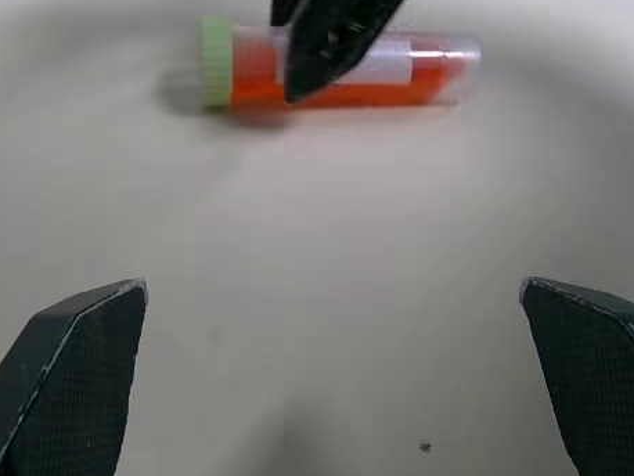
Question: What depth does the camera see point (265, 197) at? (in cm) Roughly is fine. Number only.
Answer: 19

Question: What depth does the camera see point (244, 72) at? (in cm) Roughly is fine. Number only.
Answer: 21

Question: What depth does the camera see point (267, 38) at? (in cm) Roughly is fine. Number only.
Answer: 21

